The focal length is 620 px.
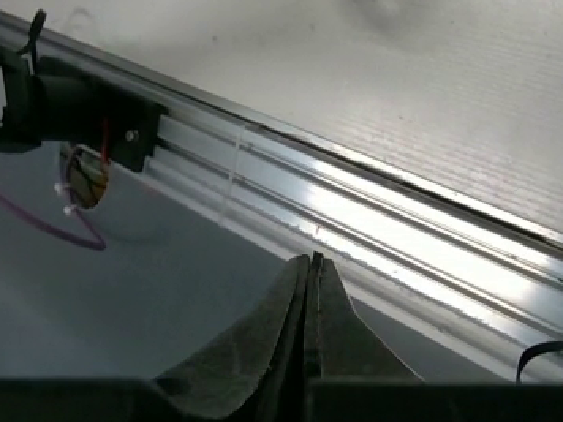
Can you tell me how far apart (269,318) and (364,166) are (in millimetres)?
357

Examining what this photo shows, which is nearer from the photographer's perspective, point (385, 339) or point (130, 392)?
point (130, 392)

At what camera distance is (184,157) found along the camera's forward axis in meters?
0.572

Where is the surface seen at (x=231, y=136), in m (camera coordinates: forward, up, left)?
(0.532, 0.063, 0.041)

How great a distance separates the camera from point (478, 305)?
40.2 centimetres

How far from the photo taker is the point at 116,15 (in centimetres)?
62.1

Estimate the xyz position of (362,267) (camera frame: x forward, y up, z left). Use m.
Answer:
(0.458, -0.042, -0.061)

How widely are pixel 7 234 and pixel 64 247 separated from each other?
0.406 ft

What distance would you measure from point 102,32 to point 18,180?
231 mm

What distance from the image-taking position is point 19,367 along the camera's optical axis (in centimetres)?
79.4

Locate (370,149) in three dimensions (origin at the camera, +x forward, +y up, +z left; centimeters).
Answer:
(44.6, 4.5, -6.5)

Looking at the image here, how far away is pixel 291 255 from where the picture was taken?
50.0 cm

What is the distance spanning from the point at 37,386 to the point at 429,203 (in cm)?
40.0

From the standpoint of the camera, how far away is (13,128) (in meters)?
0.537

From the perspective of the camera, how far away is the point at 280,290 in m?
0.118

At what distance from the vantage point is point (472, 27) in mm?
388

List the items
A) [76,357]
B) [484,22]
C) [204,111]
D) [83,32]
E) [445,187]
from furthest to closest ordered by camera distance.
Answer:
[76,357] > [83,32] > [204,111] > [445,187] > [484,22]

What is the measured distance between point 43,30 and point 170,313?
0.353 metres

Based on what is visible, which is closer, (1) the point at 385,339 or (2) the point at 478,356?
(2) the point at 478,356

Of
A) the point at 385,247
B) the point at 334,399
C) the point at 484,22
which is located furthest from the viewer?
the point at 385,247

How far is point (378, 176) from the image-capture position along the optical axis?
44.3 centimetres

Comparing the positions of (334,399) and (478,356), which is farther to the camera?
(478,356)

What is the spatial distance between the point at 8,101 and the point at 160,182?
0.145 meters
